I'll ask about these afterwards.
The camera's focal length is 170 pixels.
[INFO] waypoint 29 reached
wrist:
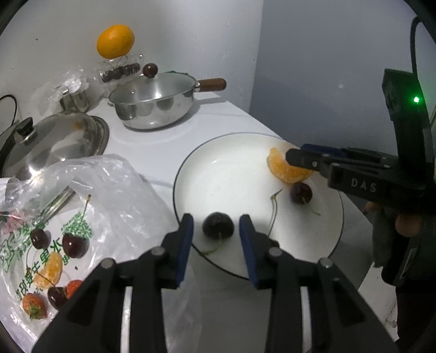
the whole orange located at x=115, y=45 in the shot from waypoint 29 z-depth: 23.9 cm
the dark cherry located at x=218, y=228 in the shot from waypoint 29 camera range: 13.8 cm
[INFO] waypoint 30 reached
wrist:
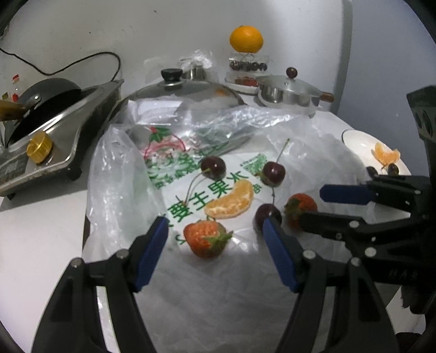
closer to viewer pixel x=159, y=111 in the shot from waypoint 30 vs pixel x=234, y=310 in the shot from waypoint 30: pixel x=234, y=310 in the shot from waypoint 30
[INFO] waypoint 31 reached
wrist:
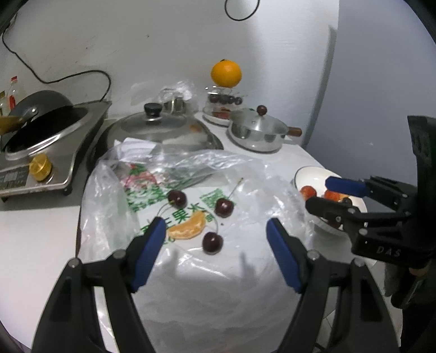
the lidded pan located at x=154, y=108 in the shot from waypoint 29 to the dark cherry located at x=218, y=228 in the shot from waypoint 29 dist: 20.7 cm
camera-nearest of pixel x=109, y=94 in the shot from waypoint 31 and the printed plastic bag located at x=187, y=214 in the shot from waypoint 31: the printed plastic bag located at x=187, y=214 in the shot from waypoint 31
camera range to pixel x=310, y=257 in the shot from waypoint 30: 6.8 cm
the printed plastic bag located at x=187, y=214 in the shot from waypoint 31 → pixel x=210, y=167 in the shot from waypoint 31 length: 7.9 cm
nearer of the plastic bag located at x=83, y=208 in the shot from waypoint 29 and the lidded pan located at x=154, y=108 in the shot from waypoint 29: the plastic bag
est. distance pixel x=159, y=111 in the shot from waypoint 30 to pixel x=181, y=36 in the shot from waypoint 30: 43.9 cm
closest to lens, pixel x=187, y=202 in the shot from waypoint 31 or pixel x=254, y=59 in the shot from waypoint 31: pixel x=187, y=202 in the shot from waypoint 31
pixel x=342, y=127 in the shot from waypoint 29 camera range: 30.4 cm
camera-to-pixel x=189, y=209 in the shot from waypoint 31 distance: 25.5 cm
